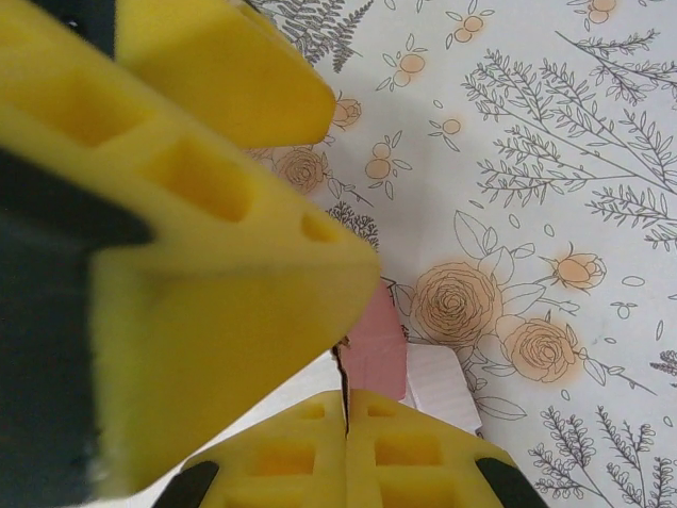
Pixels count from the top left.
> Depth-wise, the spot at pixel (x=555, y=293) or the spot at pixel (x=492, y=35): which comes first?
the spot at pixel (x=555, y=293)
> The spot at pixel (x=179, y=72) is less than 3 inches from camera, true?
no
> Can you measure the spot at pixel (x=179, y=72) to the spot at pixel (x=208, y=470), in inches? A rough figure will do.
4 inches
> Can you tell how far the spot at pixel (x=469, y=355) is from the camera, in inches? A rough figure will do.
7 inches
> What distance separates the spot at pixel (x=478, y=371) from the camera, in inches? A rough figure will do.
7 inches
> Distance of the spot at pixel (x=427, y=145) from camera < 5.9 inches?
no
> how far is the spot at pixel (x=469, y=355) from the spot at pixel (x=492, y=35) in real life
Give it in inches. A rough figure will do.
6 inches
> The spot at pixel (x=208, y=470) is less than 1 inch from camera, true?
no
